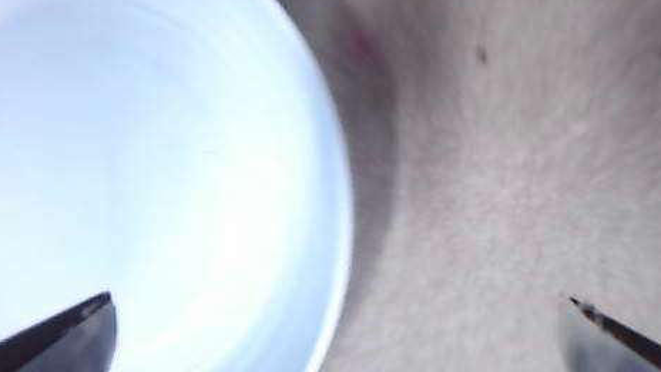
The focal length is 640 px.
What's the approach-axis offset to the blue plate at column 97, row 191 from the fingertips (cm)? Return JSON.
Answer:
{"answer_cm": 9.4}
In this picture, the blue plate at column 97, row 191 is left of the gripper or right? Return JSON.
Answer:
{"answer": "left"}
